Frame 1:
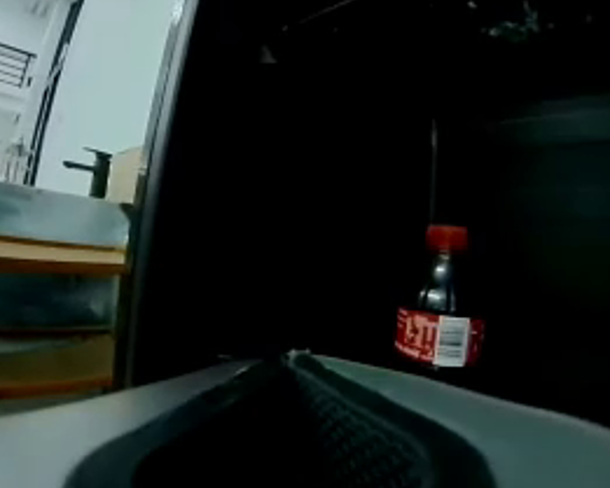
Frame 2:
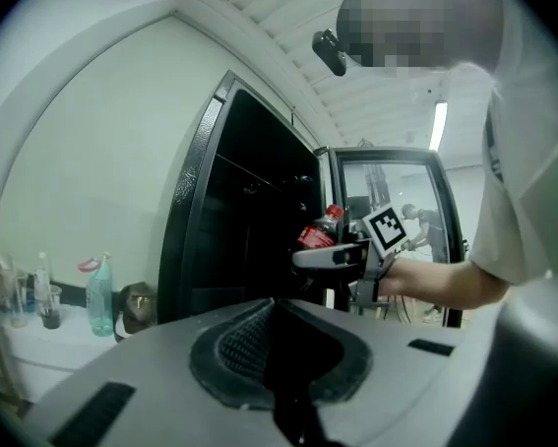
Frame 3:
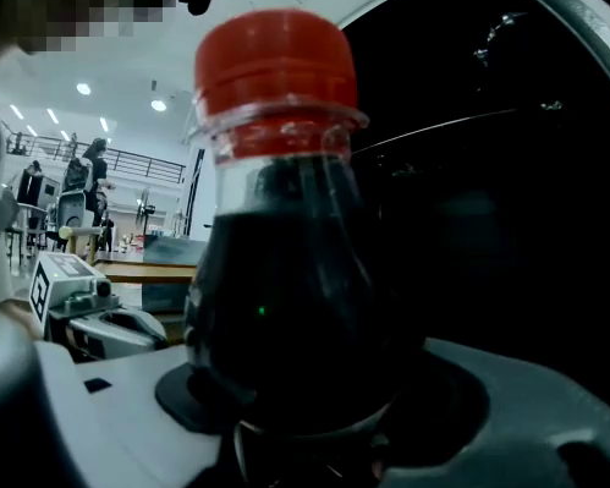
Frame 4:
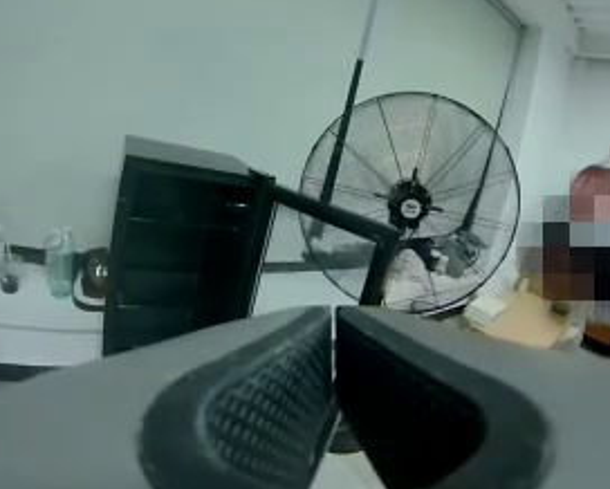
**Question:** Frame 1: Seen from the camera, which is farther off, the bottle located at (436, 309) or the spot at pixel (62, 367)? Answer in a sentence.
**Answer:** The spot at pixel (62, 367) is deeper.

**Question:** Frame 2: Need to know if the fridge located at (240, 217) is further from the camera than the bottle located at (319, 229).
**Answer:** Yes.

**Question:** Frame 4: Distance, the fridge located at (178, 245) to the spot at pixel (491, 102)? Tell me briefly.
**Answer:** About 2.520 meters, straight-line.

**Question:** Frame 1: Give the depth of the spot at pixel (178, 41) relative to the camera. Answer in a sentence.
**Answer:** That's 0.177 meters.

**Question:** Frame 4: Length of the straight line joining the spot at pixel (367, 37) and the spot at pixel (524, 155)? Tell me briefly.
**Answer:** Looks like 1.883 meters.

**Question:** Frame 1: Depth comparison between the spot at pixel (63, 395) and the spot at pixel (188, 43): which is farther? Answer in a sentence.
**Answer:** My answer is the spot at pixel (63, 395).

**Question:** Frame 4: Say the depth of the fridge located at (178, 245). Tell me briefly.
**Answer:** Roughly 1.184 meters from the viewpoint.

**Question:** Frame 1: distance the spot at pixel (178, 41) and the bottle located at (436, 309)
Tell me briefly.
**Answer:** Roughly 0.232 meters in a straight line.

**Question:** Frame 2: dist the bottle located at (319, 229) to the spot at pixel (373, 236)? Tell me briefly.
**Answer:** Approximately 0.084 meters.

